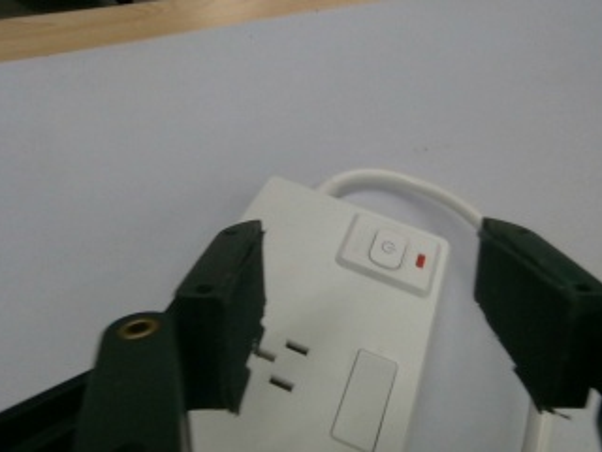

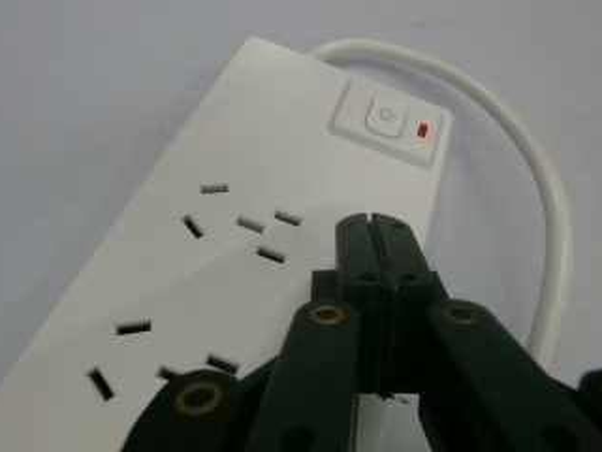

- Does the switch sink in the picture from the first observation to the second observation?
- No.
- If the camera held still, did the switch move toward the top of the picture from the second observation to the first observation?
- No.
